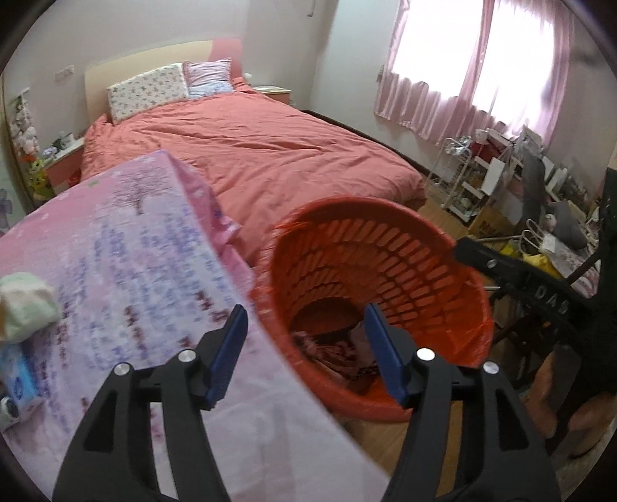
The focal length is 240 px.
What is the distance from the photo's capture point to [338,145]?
1013 mm

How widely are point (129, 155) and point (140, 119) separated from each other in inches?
24.99

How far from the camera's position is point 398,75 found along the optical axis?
162.7 centimetres

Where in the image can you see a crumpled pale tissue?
(25,304)

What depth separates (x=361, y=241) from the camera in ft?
1.142

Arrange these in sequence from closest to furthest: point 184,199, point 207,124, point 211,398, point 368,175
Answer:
1. point 211,398
2. point 184,199
3. point 368,175
4. point 207,124

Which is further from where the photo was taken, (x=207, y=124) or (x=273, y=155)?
(x=207, y=124)

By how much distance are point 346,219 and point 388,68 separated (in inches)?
89.25

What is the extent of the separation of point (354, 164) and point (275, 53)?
2.029 m

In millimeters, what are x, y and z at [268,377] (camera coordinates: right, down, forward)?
(-25, 83, 141)

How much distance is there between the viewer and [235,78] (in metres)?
1.665

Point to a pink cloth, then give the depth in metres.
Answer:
[127, 263], 0.178 metres

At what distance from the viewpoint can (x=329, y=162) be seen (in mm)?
870

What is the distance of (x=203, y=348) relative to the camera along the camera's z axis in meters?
0.079

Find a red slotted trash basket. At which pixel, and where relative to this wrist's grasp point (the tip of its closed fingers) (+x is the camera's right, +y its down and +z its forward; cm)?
[435, 247], offset (17.9, -4.2, 16.4)

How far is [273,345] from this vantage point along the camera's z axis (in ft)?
0.517

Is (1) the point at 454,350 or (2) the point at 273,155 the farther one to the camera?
(2) the point at 273,155

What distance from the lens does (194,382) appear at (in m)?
0.063

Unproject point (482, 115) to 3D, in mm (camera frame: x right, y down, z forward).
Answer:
(1408, -1091, 1260)

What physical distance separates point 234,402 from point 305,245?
211 millimetres
